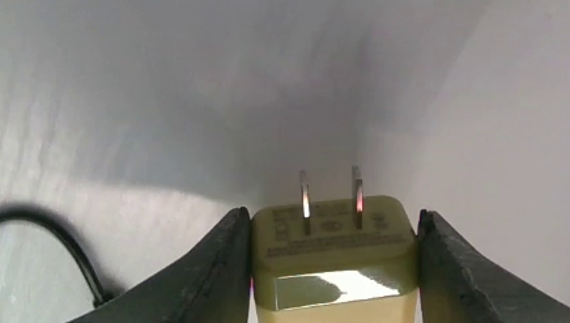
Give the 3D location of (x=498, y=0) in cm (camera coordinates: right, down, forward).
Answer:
(5.9, -4.4, 14.8)

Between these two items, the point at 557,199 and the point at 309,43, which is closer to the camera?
the point at 309,43

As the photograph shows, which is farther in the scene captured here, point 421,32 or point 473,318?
point 421,32

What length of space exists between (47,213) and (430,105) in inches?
4.16

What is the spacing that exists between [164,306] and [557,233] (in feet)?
0.590

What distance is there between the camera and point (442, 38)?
150 mm

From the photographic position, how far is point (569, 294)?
241mm

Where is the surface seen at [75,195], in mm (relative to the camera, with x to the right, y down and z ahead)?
(-51, 8, 143)

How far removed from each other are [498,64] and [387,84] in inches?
1.43

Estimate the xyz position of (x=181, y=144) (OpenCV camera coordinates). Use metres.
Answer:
(-0.026, -0.004, 0.144)

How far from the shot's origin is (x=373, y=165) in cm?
16.6

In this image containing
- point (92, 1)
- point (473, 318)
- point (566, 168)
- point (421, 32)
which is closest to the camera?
point (473, 318)

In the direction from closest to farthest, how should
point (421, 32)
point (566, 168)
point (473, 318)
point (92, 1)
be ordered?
1. point (473, 318)
2. point (92, 1)
3. point (421, 32)
4. point (566, 168)

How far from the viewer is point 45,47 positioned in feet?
0.401

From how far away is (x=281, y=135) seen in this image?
15.1 cm

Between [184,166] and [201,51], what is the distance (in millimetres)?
32

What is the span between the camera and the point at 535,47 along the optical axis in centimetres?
16.1

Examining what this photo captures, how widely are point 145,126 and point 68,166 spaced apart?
0.020 meters

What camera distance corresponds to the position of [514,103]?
0.170m

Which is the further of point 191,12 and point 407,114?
point 407,114

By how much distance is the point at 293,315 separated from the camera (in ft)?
0.442

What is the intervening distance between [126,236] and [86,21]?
0.192 ft

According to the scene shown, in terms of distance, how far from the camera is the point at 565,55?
0.544 ft
